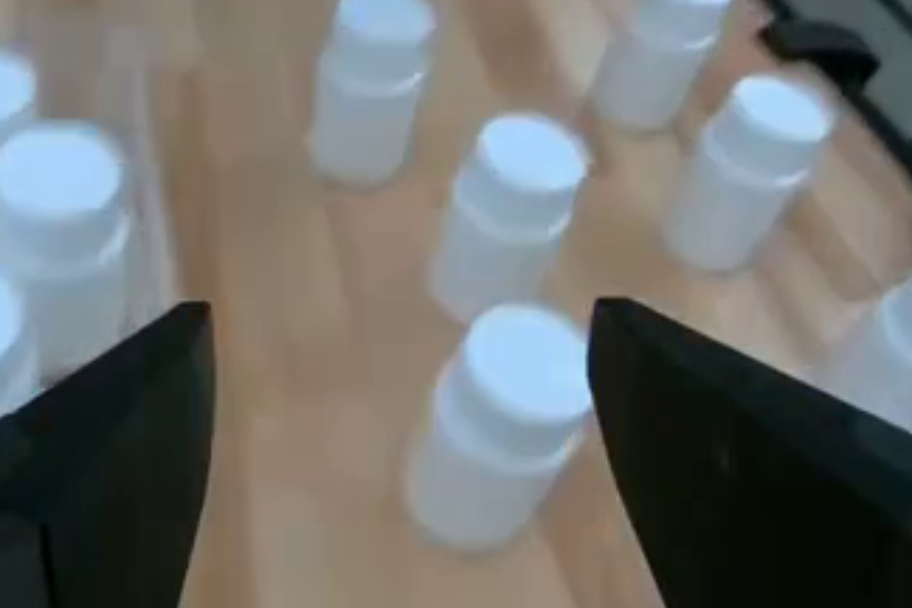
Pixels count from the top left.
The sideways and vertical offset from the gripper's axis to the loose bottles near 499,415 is 3 centimetres to the right and 7 centimetres down.
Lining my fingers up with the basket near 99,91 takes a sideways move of 11 centimetres to the left.
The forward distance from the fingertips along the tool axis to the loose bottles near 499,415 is 9 centimetres.
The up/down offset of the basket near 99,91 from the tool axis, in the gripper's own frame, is 4 centimetres down.
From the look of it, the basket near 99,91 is 38 centimetres from the camera.
